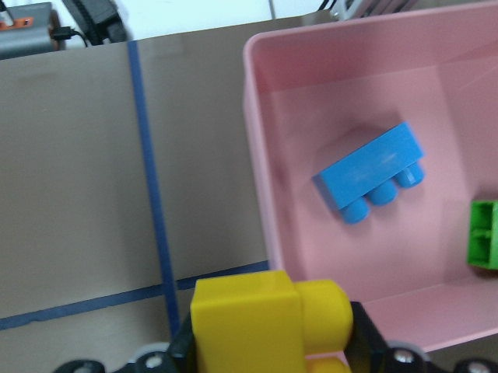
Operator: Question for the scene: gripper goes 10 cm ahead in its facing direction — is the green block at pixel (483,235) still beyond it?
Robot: yep
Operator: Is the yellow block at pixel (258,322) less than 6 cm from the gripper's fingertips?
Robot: yep
